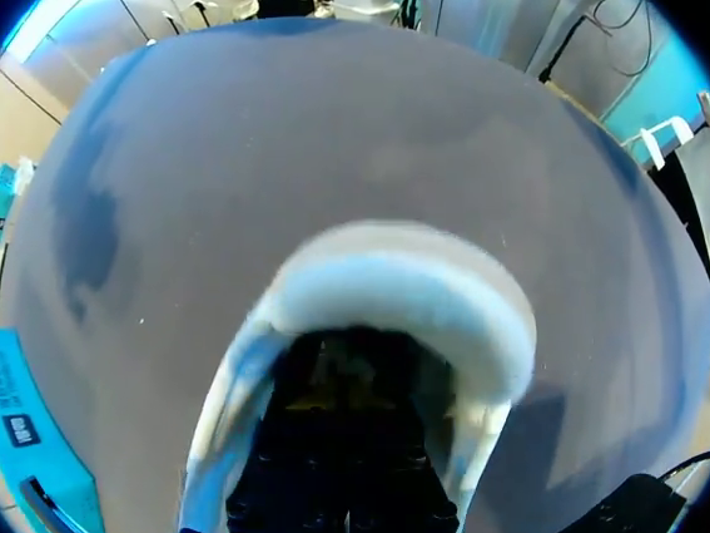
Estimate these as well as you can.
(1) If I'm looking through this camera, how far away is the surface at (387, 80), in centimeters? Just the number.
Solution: 19.1
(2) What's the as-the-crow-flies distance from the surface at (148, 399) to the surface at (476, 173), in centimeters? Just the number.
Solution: 29.2
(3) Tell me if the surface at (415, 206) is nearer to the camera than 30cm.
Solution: yes
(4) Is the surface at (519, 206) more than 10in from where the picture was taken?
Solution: no
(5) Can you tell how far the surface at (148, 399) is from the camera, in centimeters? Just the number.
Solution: 13.4
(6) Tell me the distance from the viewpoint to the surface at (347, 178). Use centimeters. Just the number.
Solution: 16.6
